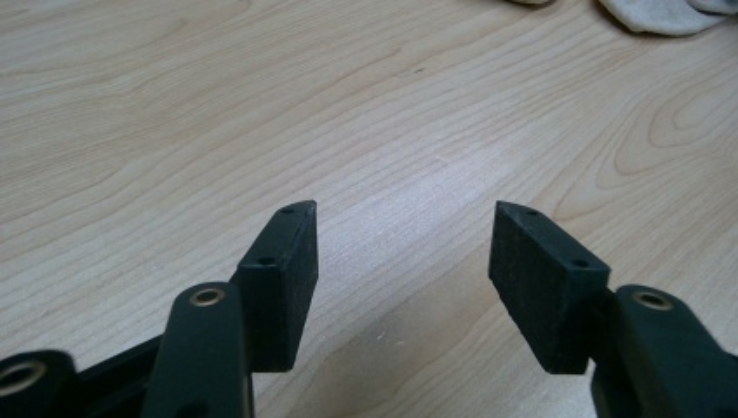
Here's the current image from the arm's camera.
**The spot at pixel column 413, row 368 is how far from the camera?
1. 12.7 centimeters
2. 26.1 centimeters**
1

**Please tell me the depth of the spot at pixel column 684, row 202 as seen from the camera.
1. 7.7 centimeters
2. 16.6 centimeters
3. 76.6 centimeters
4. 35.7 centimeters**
2

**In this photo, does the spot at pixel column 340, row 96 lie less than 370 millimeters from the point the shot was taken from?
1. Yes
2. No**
1

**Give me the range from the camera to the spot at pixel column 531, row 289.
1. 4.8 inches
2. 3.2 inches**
2

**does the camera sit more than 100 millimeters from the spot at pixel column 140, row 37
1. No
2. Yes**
2

